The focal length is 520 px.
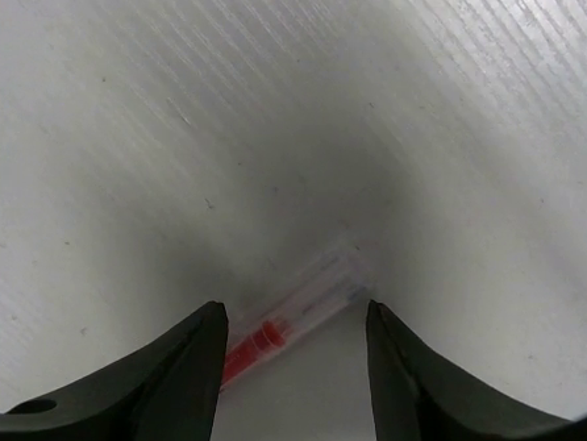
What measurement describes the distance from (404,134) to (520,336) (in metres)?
0.07

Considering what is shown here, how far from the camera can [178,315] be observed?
0.508ft

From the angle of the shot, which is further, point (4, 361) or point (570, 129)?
point (4, 361)

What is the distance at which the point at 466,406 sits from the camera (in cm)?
7.4

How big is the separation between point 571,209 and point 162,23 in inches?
4.34

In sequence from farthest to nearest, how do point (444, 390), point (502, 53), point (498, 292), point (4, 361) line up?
1. point (4, 361)
2. point (498, 292)
3. point (502, 53)
4. point (444, 390)

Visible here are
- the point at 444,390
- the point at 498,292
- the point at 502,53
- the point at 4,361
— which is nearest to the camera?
the point at 444,390

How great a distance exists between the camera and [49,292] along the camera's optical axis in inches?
6.27

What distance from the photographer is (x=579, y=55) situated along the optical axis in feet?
0.38

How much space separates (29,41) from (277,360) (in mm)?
108

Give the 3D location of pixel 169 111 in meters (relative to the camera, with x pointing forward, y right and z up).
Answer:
(0.134, -0.031, 0.027)

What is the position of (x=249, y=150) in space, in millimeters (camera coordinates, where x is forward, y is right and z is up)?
(134, -11, 18)

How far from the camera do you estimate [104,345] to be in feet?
0.54

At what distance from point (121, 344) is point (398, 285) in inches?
3.47

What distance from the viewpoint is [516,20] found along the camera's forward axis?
4.51 inches

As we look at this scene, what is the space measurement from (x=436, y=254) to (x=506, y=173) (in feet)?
0.09

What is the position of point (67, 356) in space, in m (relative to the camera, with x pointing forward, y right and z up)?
(0.167, -0.073, -0.044)

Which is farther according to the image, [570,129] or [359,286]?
[359,286]

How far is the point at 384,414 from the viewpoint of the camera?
110 mm

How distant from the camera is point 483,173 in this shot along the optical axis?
127 millimetres

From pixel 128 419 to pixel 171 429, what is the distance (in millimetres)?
22

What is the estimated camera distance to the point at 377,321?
130 mm
